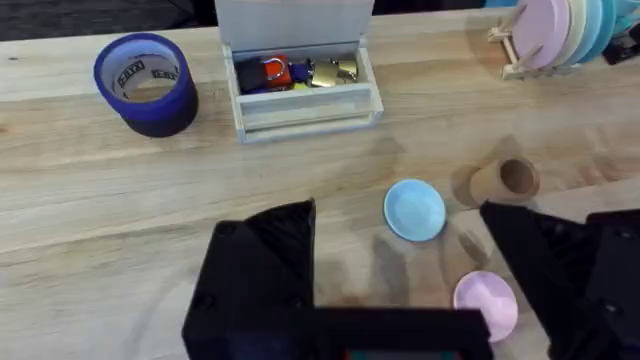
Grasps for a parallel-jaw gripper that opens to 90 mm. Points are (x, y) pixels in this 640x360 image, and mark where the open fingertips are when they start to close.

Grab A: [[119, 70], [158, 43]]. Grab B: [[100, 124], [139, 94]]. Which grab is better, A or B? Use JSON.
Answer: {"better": "B", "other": "finger_hits_object"}

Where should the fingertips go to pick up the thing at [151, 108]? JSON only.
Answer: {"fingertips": [[159, 79], [196, 52]]}

